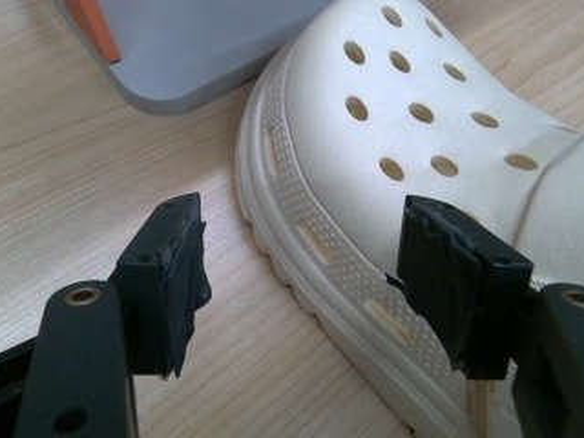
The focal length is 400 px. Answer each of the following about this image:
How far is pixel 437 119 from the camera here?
0.14 metres

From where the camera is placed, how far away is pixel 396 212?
12.6cm

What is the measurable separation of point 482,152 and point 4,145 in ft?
0.61

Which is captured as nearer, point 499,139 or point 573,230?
point 573,230

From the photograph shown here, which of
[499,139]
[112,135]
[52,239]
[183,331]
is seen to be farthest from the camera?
[112,135]

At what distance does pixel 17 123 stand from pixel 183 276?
0.464 ft

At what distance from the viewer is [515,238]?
0.361 feet

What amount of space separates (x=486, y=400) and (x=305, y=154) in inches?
3.47

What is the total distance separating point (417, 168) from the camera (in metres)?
0.13

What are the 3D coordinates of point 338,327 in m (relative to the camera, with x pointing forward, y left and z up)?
(0.154, -0.018, -0.042)

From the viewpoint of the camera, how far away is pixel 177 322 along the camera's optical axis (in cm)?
7.8

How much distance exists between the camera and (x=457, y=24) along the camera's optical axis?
0.26 meters

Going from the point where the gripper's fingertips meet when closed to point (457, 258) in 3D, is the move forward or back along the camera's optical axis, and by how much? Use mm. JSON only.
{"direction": "back", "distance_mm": 33}

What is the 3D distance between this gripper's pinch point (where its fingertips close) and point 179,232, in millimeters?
39

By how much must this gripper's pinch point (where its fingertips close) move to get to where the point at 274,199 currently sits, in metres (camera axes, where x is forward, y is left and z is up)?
(0.041, 0.008, 0.009)

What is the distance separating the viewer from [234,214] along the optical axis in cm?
17.8

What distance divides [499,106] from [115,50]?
158mm

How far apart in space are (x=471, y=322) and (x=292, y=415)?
10.3 cm

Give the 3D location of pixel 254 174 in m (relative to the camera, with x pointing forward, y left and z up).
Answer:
(0.159, 0.015, 0.018)

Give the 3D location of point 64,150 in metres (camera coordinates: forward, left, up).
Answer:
(0.167, 0.100, 0.030)

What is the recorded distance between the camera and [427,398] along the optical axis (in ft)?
0.46

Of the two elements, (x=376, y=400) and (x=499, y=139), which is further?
(x=376, y=400)

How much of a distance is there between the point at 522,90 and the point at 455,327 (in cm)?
22.6

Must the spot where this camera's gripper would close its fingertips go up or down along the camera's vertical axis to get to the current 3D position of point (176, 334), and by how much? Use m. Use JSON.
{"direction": "down", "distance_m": 0.021}

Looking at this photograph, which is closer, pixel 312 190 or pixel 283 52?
pixel 312 190

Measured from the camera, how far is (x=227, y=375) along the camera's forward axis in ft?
0.50

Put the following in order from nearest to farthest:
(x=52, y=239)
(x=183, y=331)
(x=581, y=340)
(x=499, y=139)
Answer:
(x=581, y=340), (x=183, y=331), (x=499, y=139), (x=52, y=239)
